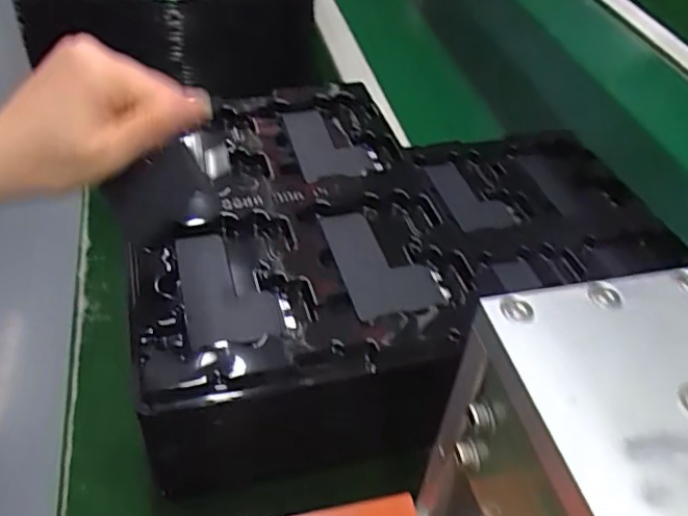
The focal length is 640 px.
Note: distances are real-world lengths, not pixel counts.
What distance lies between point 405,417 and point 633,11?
2.409 feet

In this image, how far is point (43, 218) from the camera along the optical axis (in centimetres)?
51.4

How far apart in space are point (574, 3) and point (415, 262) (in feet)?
2.63

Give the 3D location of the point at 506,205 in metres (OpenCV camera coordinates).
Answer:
(0.150, -0.049, 0.601)

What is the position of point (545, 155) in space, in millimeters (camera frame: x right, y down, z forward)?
(201, -102, 651)

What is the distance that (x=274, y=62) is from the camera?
721mm

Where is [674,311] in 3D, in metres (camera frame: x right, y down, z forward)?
(0.102, 0.017, 0.201)

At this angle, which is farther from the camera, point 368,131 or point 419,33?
point 419,33

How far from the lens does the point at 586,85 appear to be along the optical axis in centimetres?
107.1

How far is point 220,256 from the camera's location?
414mm

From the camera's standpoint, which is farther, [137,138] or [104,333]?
[104,333]

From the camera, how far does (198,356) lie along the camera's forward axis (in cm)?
34.0

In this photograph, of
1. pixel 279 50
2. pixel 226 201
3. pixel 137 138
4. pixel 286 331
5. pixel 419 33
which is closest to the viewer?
pixel 137 138

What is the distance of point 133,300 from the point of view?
1.206 feet

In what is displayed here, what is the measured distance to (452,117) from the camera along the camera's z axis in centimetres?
148.6

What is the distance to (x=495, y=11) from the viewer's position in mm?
1052

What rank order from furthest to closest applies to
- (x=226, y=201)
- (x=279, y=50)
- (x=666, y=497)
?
(x=279, y=50) → (x=226, y=201) → (x=666, y=497)

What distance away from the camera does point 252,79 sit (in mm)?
755

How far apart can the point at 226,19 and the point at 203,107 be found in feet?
1.23

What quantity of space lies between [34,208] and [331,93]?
0.27 metres

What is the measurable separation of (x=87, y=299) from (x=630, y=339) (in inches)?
17.03

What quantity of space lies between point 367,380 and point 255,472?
97 mm

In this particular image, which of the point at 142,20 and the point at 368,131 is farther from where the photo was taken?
the point at 142,20
